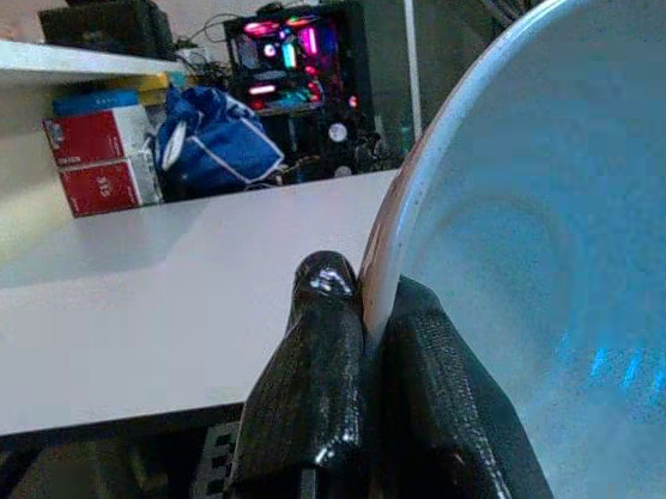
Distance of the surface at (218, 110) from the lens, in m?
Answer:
Approx. 1.09 meters
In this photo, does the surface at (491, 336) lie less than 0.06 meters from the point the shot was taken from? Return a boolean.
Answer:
False
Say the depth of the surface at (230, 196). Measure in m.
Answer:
Approx. 0.95 meters
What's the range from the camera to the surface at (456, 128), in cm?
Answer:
Approx. 7 centimeters
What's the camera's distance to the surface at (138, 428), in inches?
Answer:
Approx. 13 inches
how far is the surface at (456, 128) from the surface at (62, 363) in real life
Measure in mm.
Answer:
Approx. 444 millimeters
